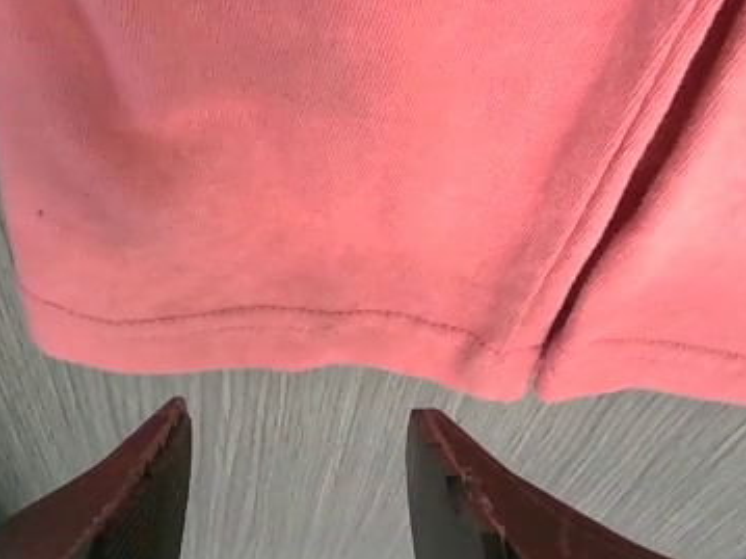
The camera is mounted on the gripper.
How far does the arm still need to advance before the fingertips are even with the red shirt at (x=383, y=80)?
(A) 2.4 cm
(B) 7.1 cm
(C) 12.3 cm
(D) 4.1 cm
(D)
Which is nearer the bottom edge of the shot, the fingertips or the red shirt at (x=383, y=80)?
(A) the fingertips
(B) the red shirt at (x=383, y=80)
(A)
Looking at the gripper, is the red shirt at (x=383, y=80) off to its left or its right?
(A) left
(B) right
(B)
